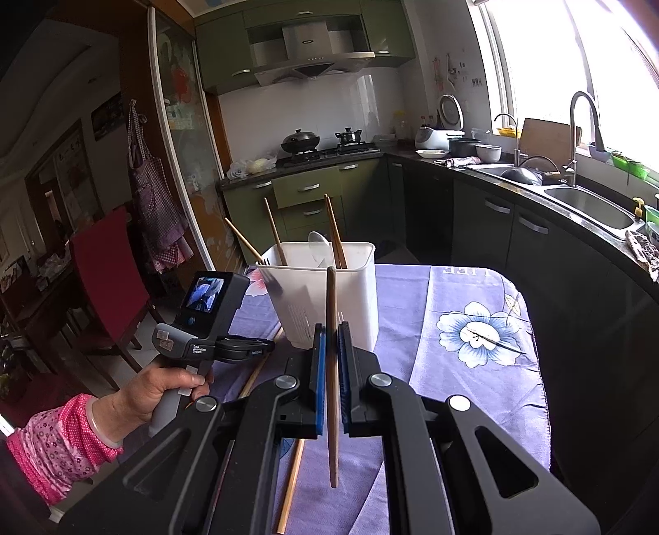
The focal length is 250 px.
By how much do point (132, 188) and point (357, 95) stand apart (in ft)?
6.74

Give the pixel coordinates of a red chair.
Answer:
(107, 284)

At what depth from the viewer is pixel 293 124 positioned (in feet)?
6.73

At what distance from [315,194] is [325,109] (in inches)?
38.56

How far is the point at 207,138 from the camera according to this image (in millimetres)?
1633

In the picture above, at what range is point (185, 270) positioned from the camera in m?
1.47

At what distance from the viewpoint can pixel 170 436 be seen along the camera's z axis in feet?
0.17

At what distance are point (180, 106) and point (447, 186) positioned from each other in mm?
1666

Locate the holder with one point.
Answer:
(320, 288)

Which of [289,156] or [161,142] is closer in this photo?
[161,142]

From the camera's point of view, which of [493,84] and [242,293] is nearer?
[242,293]

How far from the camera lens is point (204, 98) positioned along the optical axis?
1518 millimetres

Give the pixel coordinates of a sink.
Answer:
(589, 206)

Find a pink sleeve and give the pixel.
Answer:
(61, 445)

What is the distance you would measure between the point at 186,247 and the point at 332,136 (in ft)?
5.38

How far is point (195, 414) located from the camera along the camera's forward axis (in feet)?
0.20

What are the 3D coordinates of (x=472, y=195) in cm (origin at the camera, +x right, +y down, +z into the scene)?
(60.3, -31.7, 90.2)

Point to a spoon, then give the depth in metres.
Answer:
[319,243], 0.334 metres

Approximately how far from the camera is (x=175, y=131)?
1131mm

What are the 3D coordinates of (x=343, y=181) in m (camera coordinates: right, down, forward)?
(0.120, -0.683, 1.844)

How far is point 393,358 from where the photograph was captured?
345 millimetres

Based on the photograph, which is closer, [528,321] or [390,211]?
[528,321]
